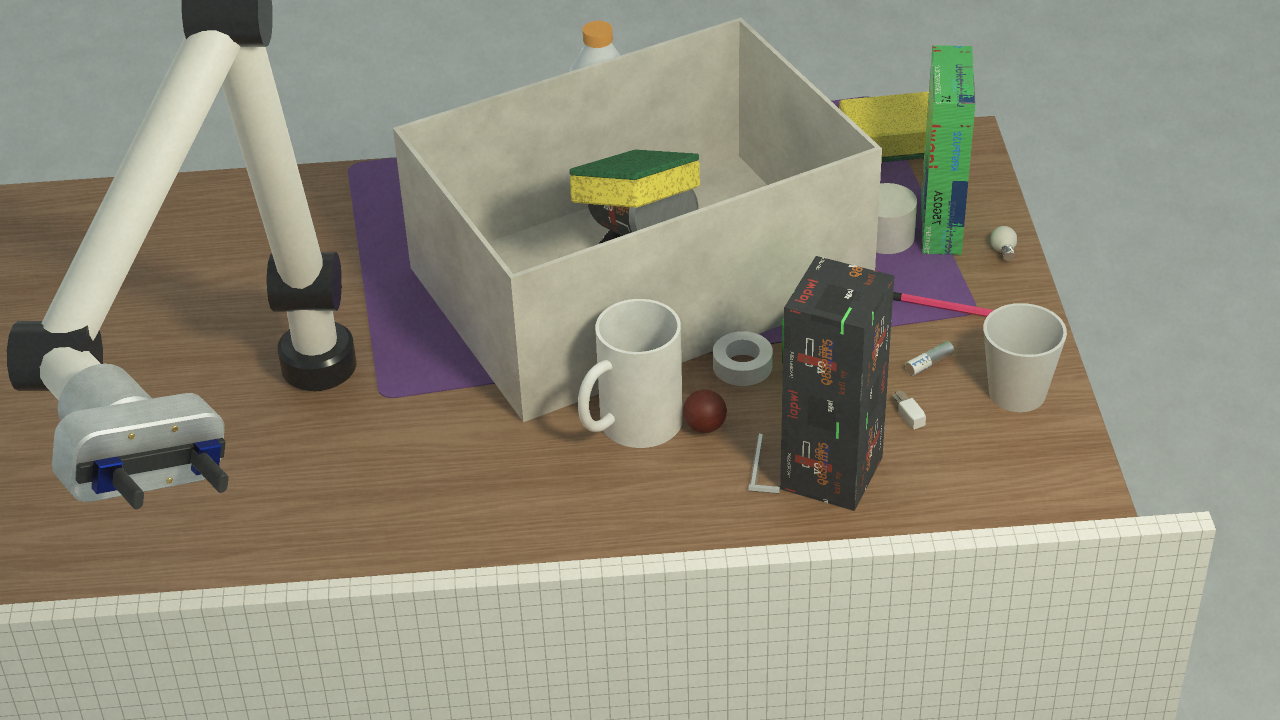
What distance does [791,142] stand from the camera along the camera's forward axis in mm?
2128

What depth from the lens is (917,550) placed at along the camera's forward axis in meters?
1.656

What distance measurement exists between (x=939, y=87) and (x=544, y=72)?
1578mm

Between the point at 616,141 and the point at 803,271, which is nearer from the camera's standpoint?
the point at 803,271

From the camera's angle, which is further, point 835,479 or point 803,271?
point 803,271

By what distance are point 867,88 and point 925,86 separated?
0.094 m

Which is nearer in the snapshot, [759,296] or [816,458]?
[816,458]

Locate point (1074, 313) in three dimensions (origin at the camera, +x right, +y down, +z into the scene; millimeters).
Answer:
(616, -66, 3025)

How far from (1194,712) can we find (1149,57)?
138.0cm

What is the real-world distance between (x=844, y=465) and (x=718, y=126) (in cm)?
51.6

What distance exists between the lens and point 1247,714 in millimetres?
2479

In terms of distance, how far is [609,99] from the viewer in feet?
6.957

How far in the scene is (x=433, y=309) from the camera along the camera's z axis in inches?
81.94

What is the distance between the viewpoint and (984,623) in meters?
1.715

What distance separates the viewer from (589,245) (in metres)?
2.145

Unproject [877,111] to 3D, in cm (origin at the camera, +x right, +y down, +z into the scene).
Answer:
(25.0, -26.2, 224.8)

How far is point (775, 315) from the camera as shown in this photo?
203.7 centimetres

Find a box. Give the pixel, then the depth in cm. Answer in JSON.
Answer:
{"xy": [947, 149], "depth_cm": 203.8}
